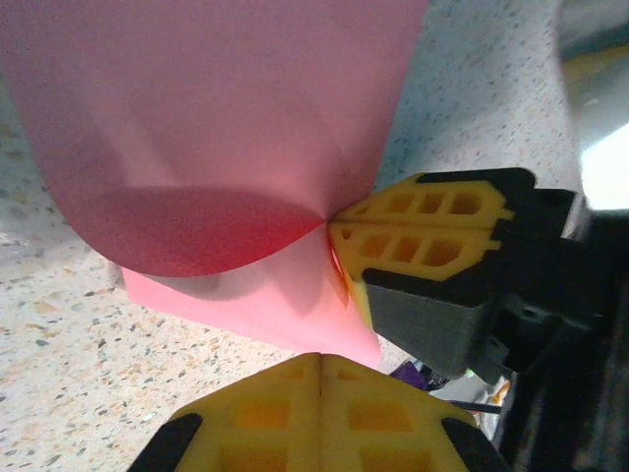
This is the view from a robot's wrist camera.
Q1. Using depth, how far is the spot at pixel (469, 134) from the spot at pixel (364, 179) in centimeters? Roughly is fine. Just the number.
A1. 7

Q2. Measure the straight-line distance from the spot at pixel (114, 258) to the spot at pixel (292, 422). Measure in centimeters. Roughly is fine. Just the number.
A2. 6

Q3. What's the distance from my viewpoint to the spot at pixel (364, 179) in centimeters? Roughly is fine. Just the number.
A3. 15

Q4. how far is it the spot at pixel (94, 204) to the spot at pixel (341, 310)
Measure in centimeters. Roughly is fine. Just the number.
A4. 12

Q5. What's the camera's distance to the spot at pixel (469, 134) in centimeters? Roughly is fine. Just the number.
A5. 18

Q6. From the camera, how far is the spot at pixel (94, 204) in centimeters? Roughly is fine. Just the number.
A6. 9

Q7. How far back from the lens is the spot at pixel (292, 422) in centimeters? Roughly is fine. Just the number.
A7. 6

